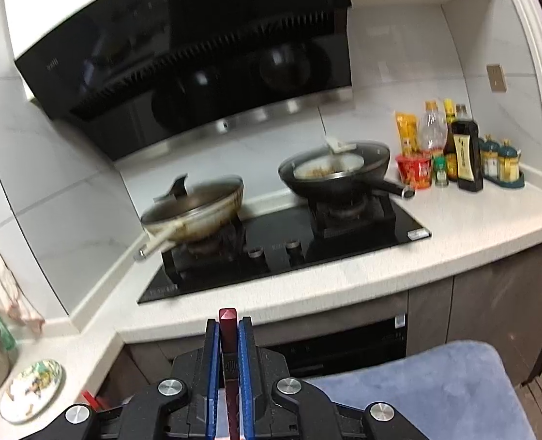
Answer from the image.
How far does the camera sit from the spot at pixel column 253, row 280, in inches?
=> Around 27 in.
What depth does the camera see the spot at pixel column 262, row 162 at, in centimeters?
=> Depth: 108 cm.
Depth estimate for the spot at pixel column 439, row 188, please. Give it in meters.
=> Maybe 0.89 m.
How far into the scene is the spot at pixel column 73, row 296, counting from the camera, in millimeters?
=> Looks like 663 mm.
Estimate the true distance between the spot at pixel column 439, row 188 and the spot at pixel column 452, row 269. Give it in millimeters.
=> About 435 mm.
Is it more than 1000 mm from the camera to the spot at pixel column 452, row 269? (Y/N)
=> N.
